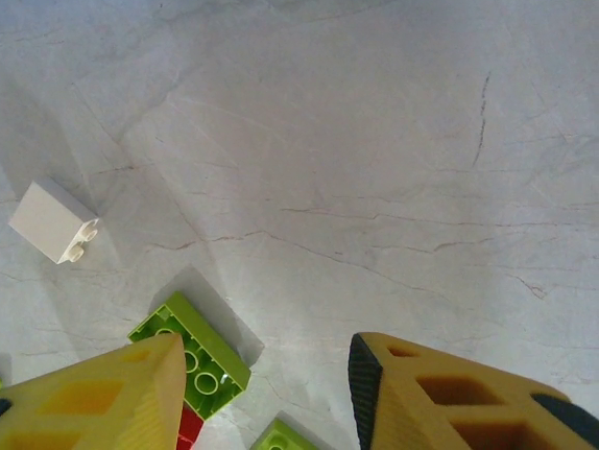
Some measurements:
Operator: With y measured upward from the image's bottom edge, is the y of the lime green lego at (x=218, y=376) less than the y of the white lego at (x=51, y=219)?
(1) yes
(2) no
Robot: (1)
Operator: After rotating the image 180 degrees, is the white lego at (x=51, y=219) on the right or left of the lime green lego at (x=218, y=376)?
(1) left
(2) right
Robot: (2)
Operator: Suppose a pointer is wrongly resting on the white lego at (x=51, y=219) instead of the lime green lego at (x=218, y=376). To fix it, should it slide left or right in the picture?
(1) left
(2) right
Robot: (2)
